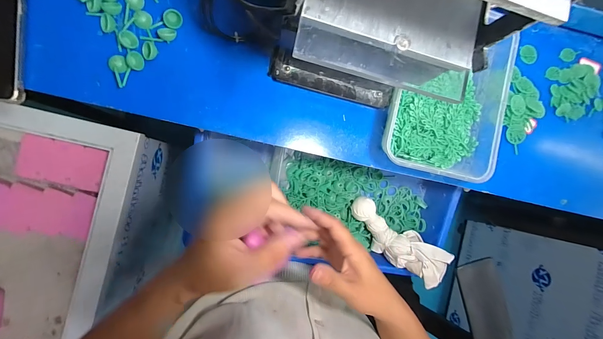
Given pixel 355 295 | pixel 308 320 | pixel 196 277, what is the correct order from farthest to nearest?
pixel 308 320, pixel 355 295, pixel 196 277

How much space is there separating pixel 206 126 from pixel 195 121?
0.045ft

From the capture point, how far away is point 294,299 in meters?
0.369

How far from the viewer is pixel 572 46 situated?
425 mm

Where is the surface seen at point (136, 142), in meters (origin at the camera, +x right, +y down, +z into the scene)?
(-0.266, -0.043, 0.445)

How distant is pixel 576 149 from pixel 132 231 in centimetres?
79.6

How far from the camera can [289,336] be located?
0.957 ft

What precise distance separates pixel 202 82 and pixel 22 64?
0.185 metres

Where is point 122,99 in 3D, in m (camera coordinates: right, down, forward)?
(-0.202, -0.079, 0.312)

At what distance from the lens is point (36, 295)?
1.526 feet

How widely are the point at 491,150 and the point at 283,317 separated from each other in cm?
32.7

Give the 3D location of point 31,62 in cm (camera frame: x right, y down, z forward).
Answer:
(-29.4, -11.7, 30.1)

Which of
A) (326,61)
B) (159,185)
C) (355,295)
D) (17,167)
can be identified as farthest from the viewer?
(159,185)

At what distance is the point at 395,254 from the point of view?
46.7cm

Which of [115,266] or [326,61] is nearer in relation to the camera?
[326,61]

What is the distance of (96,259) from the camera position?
43.9 cm

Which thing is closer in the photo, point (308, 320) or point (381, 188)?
point (308, 320)

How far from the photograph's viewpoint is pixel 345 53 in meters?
0.192

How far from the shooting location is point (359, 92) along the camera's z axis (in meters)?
0.353

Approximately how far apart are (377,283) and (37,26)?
46.7cm

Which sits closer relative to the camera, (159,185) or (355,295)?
(355,295)

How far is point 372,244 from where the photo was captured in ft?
1.650

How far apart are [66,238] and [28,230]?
0.179 feet
